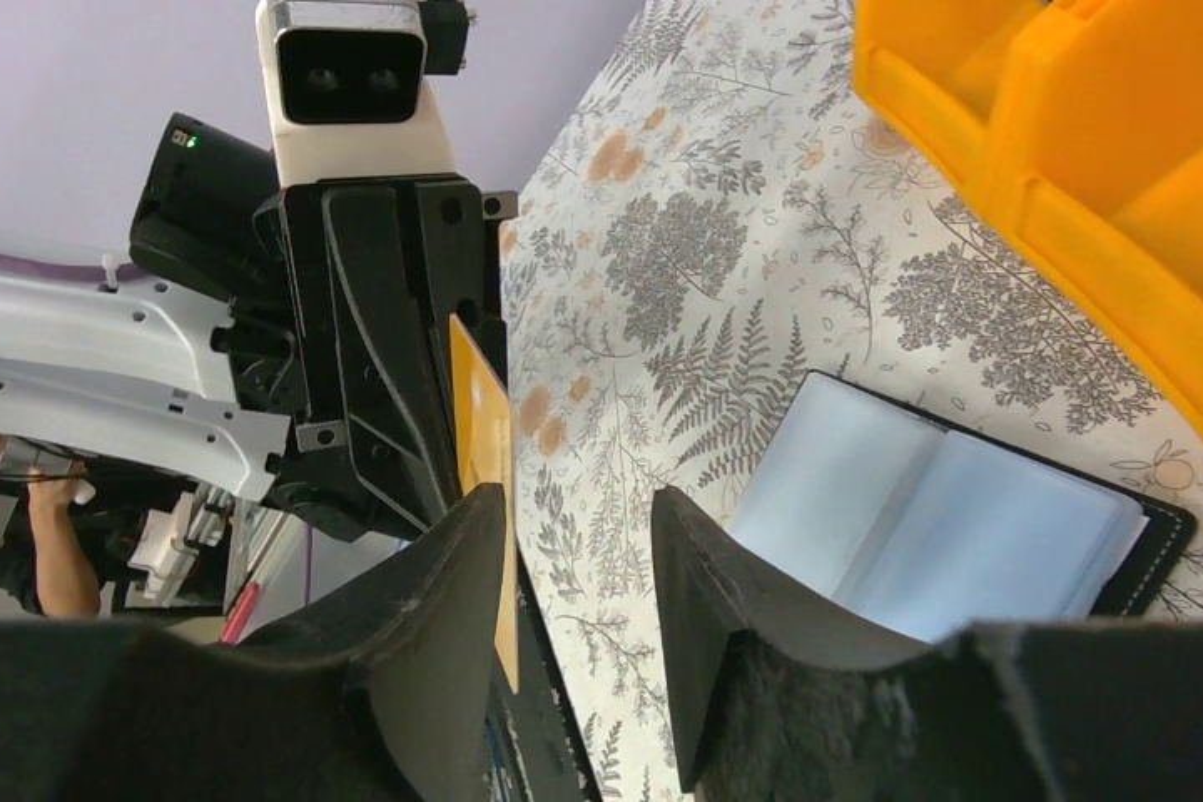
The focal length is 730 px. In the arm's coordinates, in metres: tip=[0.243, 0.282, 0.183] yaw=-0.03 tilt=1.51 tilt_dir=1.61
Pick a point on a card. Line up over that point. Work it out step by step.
Card: at (478, 393)
Where the gripper would land: (986, 654)
Error right in the picture ≈ -0.025 m
Error up in the picture ≈ 0.036 m
Picture right, in the arm's axes = (cos(yaw), sin(yaw)) = (cos(-0.03), sin(-0.03)) = (1.000, -0.030)
Picture up, in the arm's axes = (-sin(yaw), cos(yaw)) = (0.030, 1.000)
Move = error right * picture right + error up * picture up = -0.025 * (1.000, -0.030) + 0.036 * (0.030, 1.000) = (-0.024, 0.037) m
New position = tip + move = (0.243, 0.282) + (-0.024, 0.037) = (0.219, 0.319) m
Length of the move = sqrt((-0.024)^2 + 0.037^2) = 0.044 m
Lined up before moving (within 0.02 m)? 0.044 >= 0.02, so no
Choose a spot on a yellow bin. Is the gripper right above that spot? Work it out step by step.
Yellow bin: at (1088, 109)
Where the gripper would land: (986, 654)
Error right in the picture ≈ 0.104 m
Error up in the picture ≈ 0.134 m
Picture right, in the arm's axes = (cos(yaw), sin(yaw)) = (cos(-0.03), sin(-0.03)) = (1.000, -0.030)
Picture up, in the arm's axes = (-sin(yaw), cos(yaw)) = (0.030, 1.000)
Move = error right * picture right + error up * picture up = 0.104 * (1.000, -0.030) + 0.134 * (0.030, 1.000) = (0.108, 0.131) m
New position = tip + move = (0.243, 0.282) + (0.108, 0.131) = (0.351, 0.413) m
Length of the move = sqrt(0.108^2 + 0.131^2) = 0.170 m
Lined up (within 0.02 m)? 0.170 >= 0.02, so no
